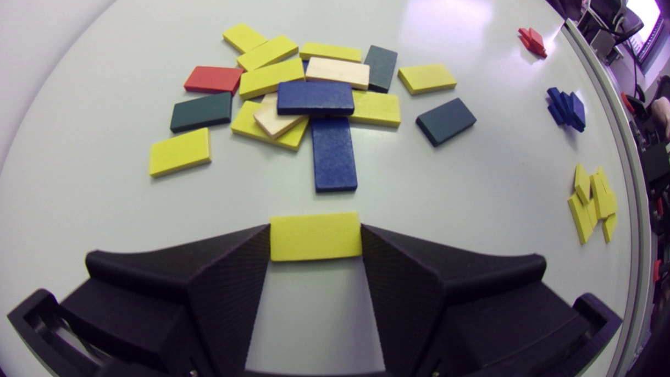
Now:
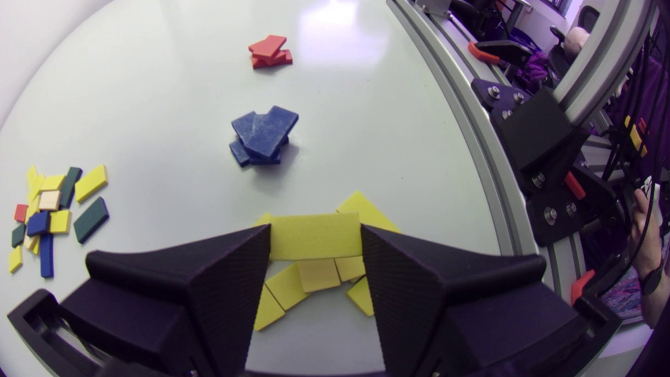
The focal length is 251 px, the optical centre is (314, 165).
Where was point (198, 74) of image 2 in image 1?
[488, 28]
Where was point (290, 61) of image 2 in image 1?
[545, 56]
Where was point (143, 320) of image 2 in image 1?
on the gripper
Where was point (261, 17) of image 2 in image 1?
[497, 0]
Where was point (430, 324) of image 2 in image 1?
on the gripper
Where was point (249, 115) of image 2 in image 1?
[555, 88]
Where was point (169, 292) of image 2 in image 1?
on the gripper
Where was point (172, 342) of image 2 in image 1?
on the gripper
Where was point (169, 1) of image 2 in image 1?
out of view
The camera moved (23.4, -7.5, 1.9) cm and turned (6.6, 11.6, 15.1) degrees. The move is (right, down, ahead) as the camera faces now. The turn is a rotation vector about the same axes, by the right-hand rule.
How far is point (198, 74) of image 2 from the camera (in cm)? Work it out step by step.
Same point in image 1: (488, 28)
Lens distortion: too large to triangulate
Depth by eye ≈ 23.5 cm
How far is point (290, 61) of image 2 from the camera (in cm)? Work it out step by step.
Same point in image 1: (545, 56)
Lens distortion: too large to triangulate
Depth by eye ≈ 24.4 cm
